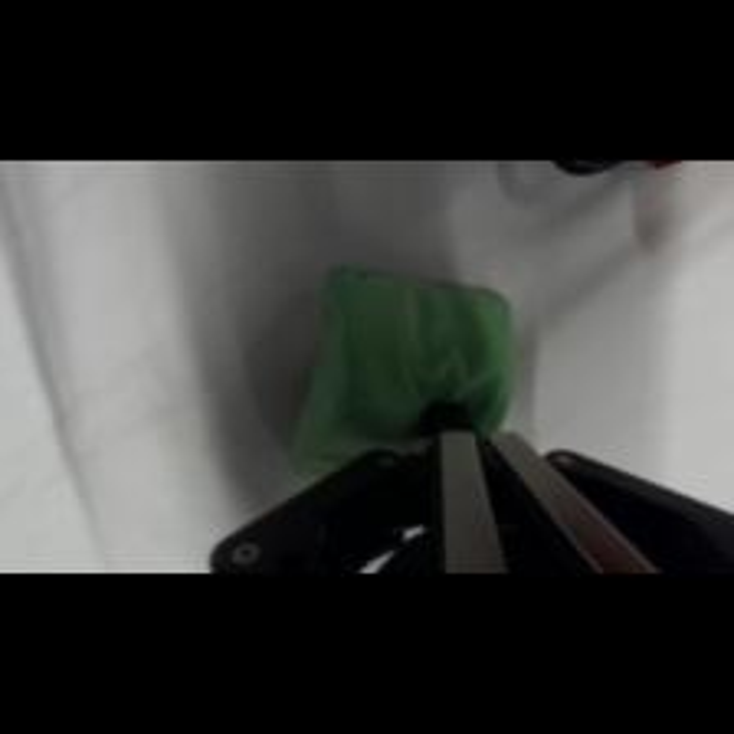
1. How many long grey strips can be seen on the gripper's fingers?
There are two long grey strips.
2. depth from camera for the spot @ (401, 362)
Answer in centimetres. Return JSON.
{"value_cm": 15.4}
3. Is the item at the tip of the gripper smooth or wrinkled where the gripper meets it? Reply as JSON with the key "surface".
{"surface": "wrinkled"}
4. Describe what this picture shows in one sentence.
A black and grey robot gripper is touching a roughly square green fabric item on a white cloth surface.
